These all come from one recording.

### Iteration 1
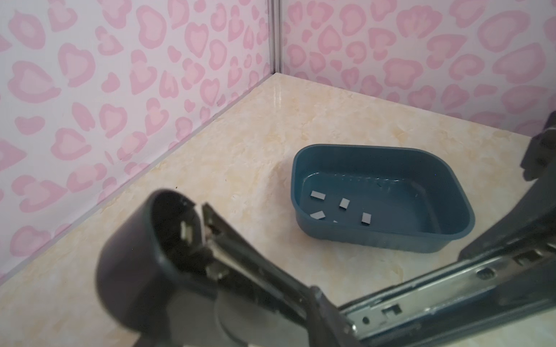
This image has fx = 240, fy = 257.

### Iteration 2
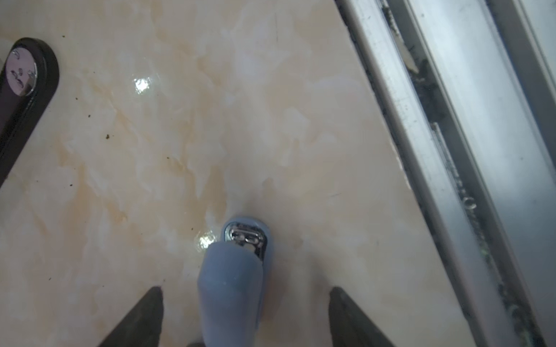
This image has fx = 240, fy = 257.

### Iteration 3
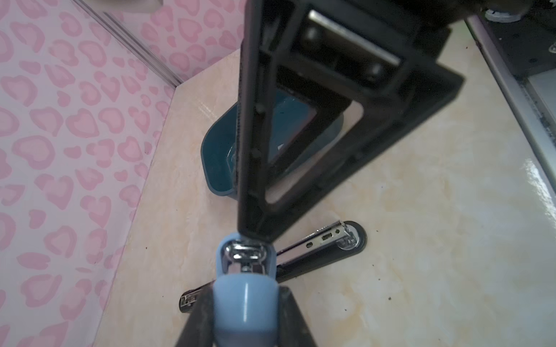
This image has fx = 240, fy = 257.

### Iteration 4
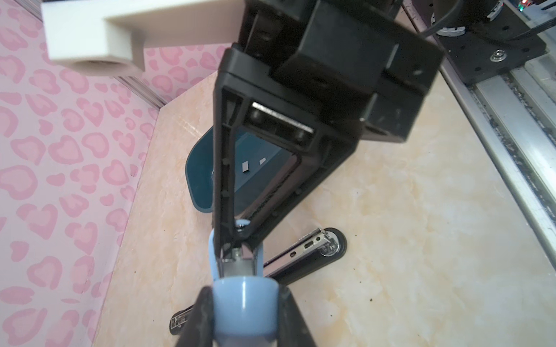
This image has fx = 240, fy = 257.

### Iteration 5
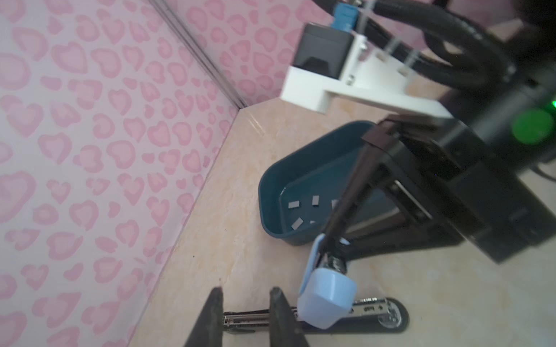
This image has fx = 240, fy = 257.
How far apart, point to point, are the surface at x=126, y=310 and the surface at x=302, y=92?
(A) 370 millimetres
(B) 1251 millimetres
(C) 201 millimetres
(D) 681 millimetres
(D) 681 millimetres
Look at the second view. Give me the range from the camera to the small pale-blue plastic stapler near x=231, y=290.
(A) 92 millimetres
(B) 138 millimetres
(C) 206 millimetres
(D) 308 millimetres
(A) 92 millimetres
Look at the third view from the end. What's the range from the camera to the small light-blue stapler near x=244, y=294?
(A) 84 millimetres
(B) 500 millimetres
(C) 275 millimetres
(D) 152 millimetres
(A) 84 millimetres
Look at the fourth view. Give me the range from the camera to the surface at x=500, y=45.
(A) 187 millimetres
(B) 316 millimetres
(B) 316 millimetres
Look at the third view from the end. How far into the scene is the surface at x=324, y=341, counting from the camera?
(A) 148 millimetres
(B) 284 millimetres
(B) 284 millimetres
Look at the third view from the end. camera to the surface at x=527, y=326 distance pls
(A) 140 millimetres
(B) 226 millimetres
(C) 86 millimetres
(B) 226 millimetres
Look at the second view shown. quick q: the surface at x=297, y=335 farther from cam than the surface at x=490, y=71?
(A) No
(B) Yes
(B) Yes
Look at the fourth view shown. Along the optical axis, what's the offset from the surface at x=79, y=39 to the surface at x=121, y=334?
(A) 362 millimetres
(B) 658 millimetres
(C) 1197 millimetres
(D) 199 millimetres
(A) 362 millimetres
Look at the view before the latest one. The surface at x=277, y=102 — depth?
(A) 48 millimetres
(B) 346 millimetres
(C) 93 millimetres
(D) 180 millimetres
(C) 93 millimetres
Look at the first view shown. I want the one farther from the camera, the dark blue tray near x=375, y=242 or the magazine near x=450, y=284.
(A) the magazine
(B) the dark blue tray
(B) the dark blue tray
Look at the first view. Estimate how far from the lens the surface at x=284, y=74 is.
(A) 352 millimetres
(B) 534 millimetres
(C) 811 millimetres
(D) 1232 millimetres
(C) 811 millimetres
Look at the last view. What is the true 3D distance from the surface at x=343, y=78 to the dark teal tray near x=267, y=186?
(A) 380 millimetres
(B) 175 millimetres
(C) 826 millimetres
(A) 380 millimetres
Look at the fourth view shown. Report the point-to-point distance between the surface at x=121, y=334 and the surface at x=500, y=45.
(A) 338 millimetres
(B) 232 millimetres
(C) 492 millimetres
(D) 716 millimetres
(D) 716 millimetres
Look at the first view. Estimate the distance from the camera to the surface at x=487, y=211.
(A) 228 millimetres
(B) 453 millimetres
(B) 453 millimetres
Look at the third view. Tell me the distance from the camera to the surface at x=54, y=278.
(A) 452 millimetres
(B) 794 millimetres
(A) 452 millimetres
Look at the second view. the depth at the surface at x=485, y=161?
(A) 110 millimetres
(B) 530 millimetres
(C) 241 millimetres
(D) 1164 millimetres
(A) 110 millimetres
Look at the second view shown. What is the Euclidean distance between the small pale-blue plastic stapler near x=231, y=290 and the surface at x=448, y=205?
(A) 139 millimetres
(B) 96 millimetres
(B) 96 millimetres
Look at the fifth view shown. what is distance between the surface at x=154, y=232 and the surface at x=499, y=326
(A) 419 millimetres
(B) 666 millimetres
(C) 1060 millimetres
(B) 666 millimetres
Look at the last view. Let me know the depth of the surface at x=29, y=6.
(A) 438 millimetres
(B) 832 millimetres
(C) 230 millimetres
(A) 438 millimetres
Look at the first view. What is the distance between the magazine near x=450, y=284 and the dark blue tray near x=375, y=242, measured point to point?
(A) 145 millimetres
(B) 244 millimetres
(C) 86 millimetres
(B) 244 millimetres
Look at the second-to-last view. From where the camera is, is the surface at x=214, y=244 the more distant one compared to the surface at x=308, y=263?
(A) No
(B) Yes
(A) No
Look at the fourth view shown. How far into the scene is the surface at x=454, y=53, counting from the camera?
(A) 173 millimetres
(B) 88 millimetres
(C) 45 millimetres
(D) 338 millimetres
(D) 338 millimetres
